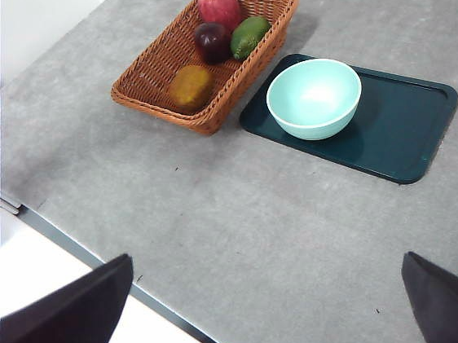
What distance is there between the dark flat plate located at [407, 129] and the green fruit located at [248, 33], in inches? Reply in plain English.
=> The estimated distance from the green fruit located at [248, 33] to the dark flat plate located at [407, 129] is 10.8 inches.
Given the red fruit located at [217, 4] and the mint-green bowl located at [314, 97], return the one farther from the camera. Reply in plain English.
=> Given the red fruit located at [217, 4] and the mint-green bowl located at [314, 97], the farther one from the lens is the red fruit.
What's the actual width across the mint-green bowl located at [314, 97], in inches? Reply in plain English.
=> A gripper closing on the mint-green bowl located at [314, 97] needs an opening of about 4.7 inches.
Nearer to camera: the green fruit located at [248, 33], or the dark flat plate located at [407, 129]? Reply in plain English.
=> Comparing the green fruit located at [248, 33] with the dark flat plate located at [407, 129], the nearer to the camera is the dark flat plate.
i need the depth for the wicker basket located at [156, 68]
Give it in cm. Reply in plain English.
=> The wicker basket located at [156, 68] lies at roughly 59.8 centimeters from the camera.
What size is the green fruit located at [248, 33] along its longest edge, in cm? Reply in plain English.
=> At its longest, the green fruit located at [248, 33] measures roughly 7.5 centimeters.
